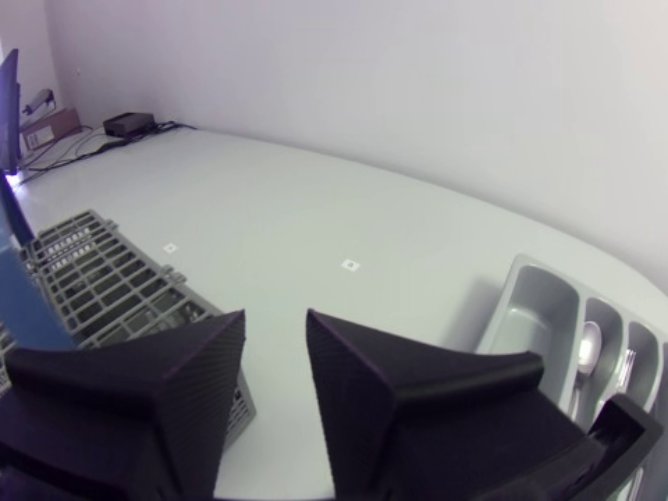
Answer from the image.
Q: Could you tell me how far apart pixel (468, 247) and pixel (322, 199) really are?
A: 228 mm
Q: Report the point-to-point distance between the organizer near (529, 313) and pixel (256, 309).
A: 292 mm
Q: What is the distance between the camera and the organizer near (529, 313)?
A: 293 mm
Q: Compare the depth of pixel (82, 231) and pixel (93, 110); which is closer to the camera?
A: pixel (82, 231)
